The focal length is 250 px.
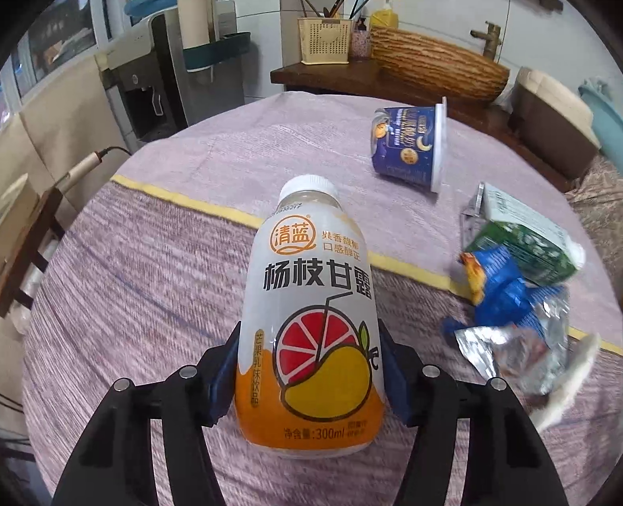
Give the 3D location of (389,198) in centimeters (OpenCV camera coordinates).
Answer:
(6.7, -4.7, 19.8)

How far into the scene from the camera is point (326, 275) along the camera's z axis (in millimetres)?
89

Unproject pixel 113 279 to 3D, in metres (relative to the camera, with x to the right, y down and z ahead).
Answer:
(-0.166, 0.020, 0.154)

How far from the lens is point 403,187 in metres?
0.207

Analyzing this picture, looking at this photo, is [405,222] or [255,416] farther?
[405,222]

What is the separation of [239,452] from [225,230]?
15.4 cm

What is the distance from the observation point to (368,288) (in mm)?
96

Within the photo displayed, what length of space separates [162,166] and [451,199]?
30.8cm

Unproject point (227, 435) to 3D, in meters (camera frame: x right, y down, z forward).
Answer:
(-0.047, 0.101, 0.102)

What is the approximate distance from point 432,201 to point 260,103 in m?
0.270

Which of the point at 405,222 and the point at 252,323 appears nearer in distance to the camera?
the point at 252,323

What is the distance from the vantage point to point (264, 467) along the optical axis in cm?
9.2

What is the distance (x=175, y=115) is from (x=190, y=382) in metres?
0.681

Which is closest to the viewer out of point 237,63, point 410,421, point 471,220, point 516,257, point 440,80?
point 410,421

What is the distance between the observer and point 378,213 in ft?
0.619

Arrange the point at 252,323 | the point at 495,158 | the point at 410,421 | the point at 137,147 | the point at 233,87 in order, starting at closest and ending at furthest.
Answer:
the point at 410,421 → the point at 252,323 → the point at 495,158 → the point at 233,87 → the point at 137,147

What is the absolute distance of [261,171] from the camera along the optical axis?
8.50 inches

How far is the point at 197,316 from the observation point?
0.466ft

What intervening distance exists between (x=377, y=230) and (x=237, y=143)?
17.8cm

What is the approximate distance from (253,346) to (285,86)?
72.8 centimetres

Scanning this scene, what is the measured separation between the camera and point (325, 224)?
102 millimetres

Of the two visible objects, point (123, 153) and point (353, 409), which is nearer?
point (353, 409)

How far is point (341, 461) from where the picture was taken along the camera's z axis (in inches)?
3.75
